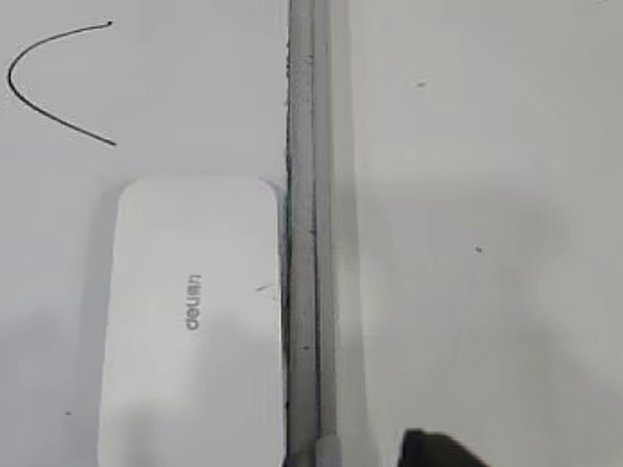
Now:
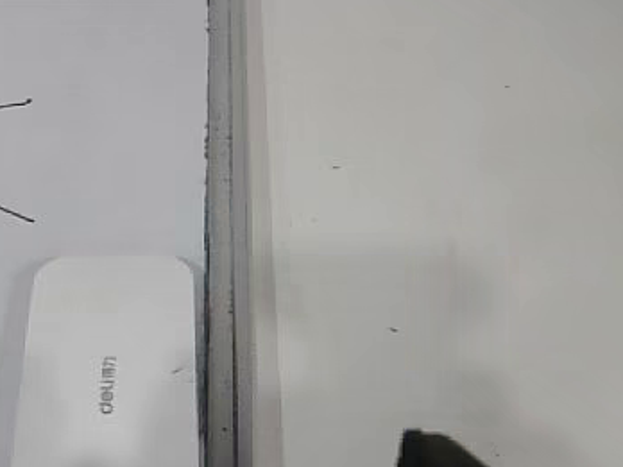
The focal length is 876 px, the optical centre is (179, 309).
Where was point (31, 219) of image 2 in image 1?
[112, 142]
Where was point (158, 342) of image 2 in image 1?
[241, 262]
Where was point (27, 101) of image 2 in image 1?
[108, 23]
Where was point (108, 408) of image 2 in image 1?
[194, 324]
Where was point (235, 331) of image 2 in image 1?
[316, 253]
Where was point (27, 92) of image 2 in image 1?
[107, 15]
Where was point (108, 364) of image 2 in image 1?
[193, 281]
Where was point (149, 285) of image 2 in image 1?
[231, 206]
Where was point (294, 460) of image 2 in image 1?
[375, 379]
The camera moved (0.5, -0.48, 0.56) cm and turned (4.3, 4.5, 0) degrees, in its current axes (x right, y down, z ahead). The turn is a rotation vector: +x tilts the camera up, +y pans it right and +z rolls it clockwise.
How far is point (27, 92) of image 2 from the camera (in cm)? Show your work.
Same point in image 1: (107, 15)
Lens distortion: small
Without the rotation = (107, 15) rotated by (-4.3, -4.5, 0) degrees = (39, 84)
Shift in x = 39 - 27 = 12 px
Pixels from centre = 39 - 179 = -140 px
Depth = (focal length * move right - pixels from centre * move ahead) / shift = (876 * 0.5 - (-140) * 0.56) / 12 = (438 - (-78.4)) / 12 = 516.4 / 12 = 43.0 cm
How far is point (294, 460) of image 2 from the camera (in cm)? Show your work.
Same point in image 1: (375, 379)
Lens distortion: small
Without the rotation = (375, 379) rotated by (-4.3, -4.5, 0) degrees = (305, 444)
Shift in y = 444 - 460 = -16 px
Pixels from centre = 444 - 309 = 135 px
Depth = (focal length * move down - pixels from centre * move ahead) / shift = (876 * (-0.48) - 135 * 0.56) / (-16) = (-420.48 - 75.6) / (-16) = -496.08 / (-16) = 31.0 cm
